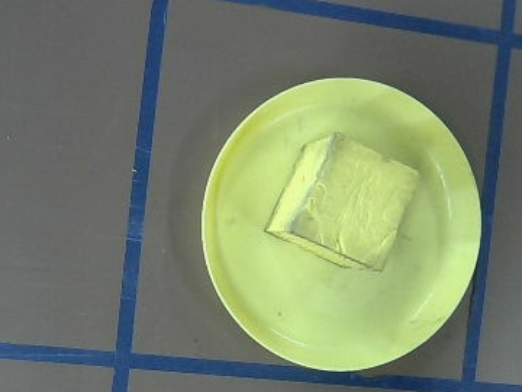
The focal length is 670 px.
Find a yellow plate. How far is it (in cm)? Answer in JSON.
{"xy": [325, 315], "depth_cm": 43.7}
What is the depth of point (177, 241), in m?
0.426
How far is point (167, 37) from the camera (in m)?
0.419
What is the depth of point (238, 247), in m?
0.428
